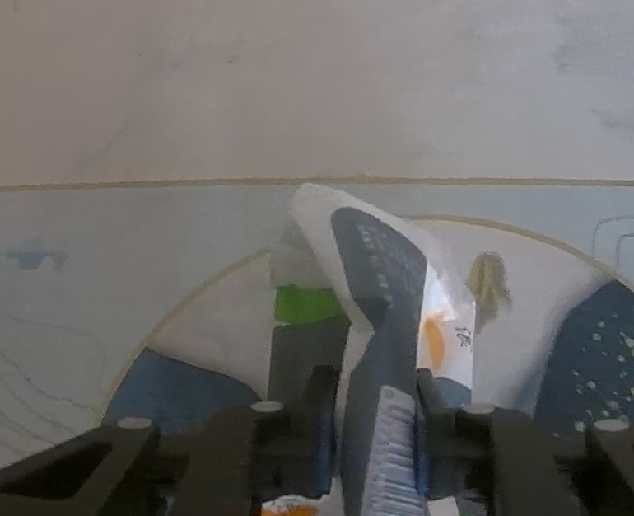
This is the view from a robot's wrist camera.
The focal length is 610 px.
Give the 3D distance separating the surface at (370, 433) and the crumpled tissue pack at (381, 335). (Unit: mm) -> Approximately 22 millimeters.
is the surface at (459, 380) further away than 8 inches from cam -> no
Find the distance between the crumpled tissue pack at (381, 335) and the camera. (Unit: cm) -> Its depth is about 12.8 centimeters.
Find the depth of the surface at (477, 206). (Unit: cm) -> It's 26.2 centimeters away.
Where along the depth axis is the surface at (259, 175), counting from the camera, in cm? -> It's roughly 27.9 centimeters from the lens.
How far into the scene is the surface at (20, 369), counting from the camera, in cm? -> About 22.9 centimeters.
